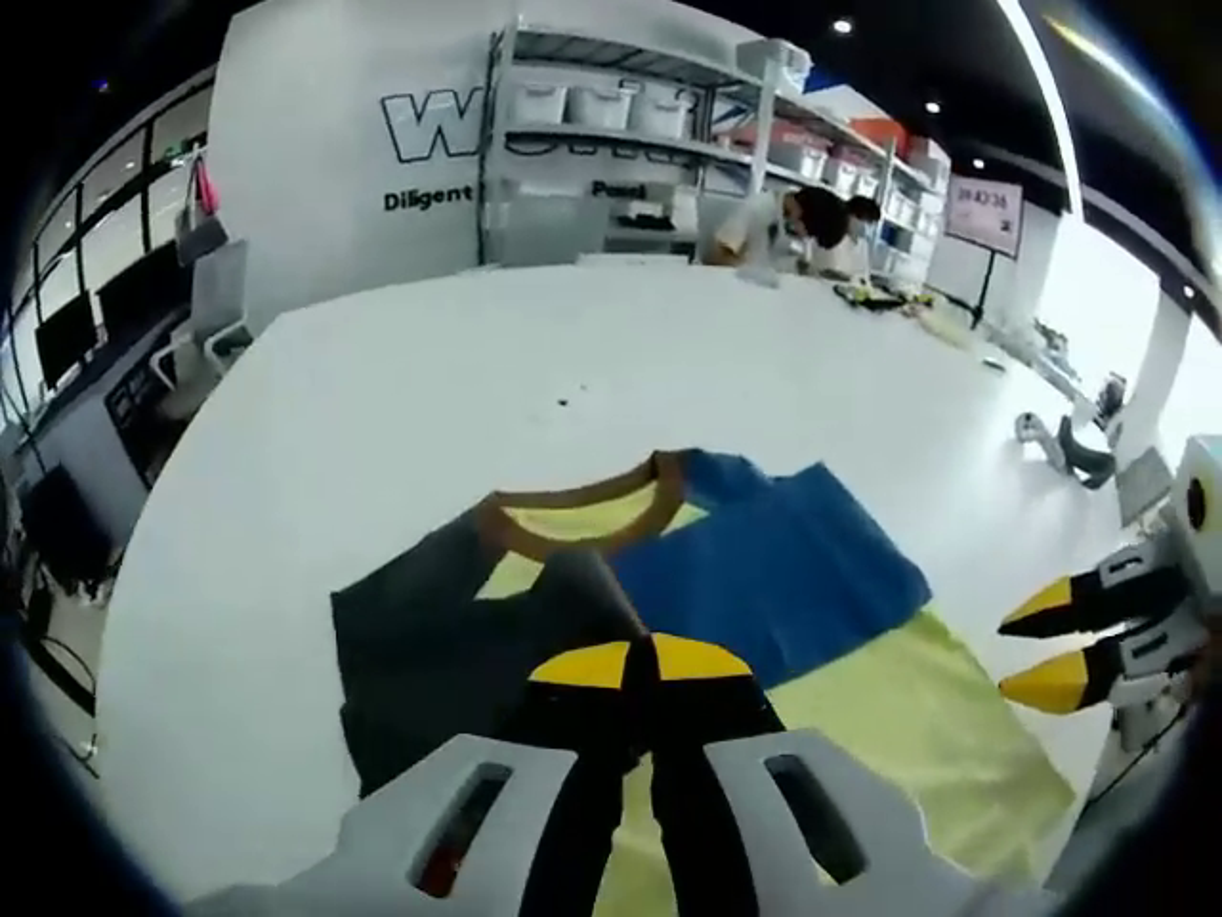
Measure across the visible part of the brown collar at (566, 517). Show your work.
Real size ≈ 13.0 cm
Edges: (488, 536), (683, 489)
Apparent size = √((683 − 488)² + (536 − 489)²) = 201 px
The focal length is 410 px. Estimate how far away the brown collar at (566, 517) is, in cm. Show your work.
Distance from the camera = focal length × real size / apparent size = 410 × 13.0 / 201 = 26.5 cm
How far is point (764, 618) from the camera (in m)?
0.20
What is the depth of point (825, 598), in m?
0.21
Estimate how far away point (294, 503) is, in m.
0.23
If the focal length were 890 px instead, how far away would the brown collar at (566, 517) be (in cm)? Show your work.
Distance from the camera = focal length × real size / apparent size = 890 × 13.0 / 201 = 57.6 cm
